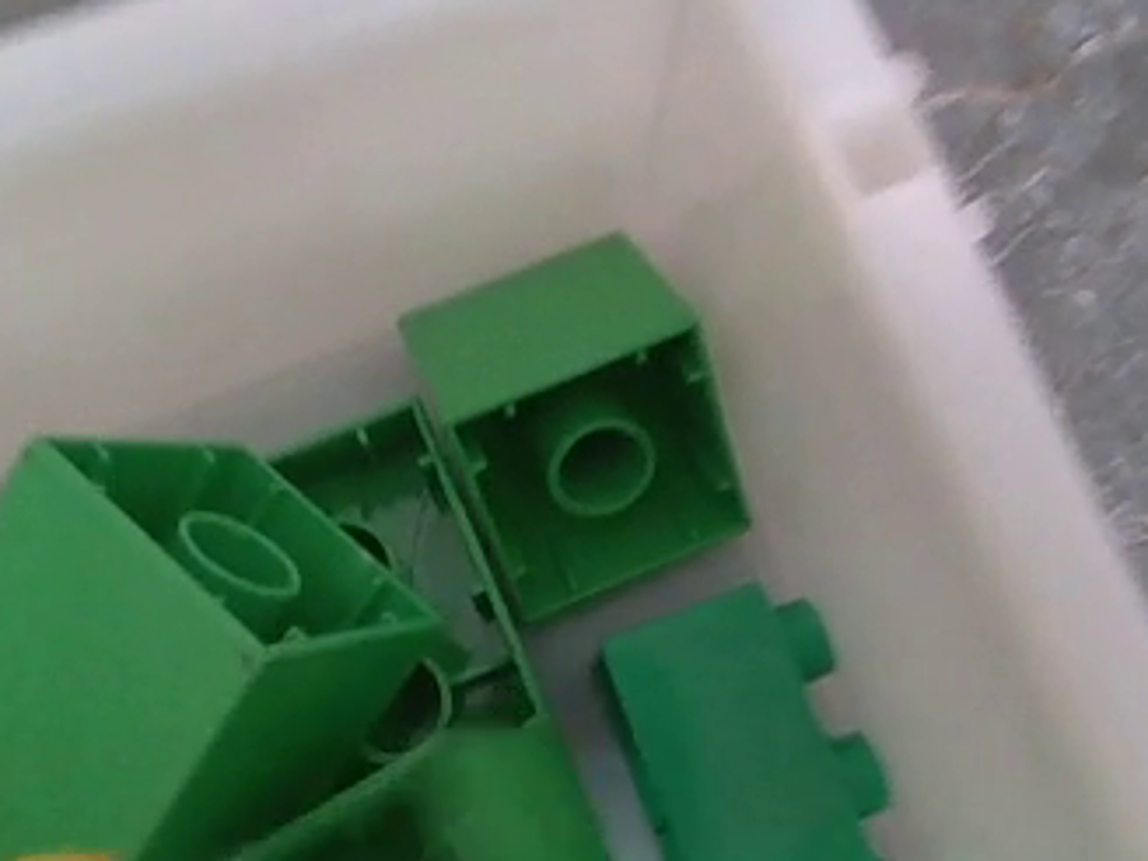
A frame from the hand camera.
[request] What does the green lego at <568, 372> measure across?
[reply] Around 3 centimetres.
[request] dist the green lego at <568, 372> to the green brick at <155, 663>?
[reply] Around 6 centimetres.
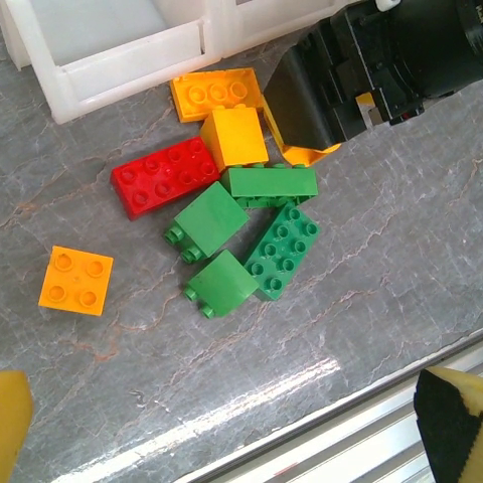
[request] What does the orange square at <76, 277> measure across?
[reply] Around 3 centimetres.
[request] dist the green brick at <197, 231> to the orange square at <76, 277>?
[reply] Around 7 centimetres.
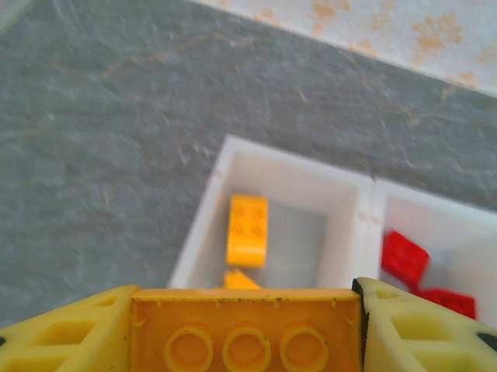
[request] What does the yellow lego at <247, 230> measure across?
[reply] Around 3 centimetres.
